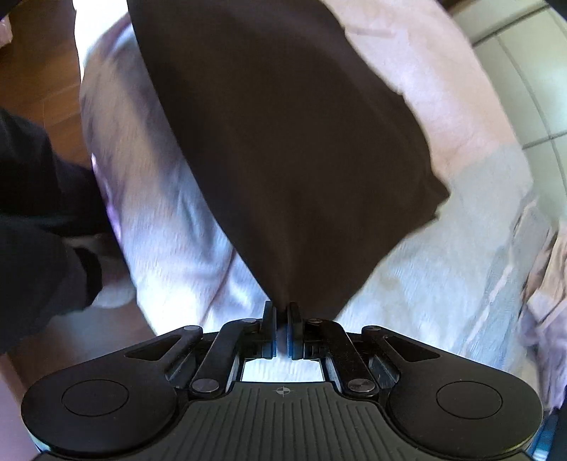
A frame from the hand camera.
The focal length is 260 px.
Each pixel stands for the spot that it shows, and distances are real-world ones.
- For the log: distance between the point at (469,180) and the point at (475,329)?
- 12.5 inches
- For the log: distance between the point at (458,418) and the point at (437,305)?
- 13.8 inches
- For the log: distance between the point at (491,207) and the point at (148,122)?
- 27.9 inches
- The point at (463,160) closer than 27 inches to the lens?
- yep
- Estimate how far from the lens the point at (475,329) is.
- 14.8 inches
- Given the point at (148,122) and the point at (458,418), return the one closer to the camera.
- the point at (458,418)
